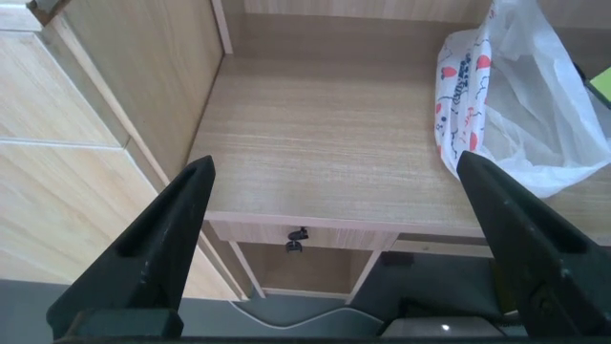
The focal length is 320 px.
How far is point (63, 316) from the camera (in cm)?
6.7
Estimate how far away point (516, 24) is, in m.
0.507
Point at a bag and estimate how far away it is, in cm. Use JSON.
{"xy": [506, 105], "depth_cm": 49.9}
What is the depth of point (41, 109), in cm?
27.5
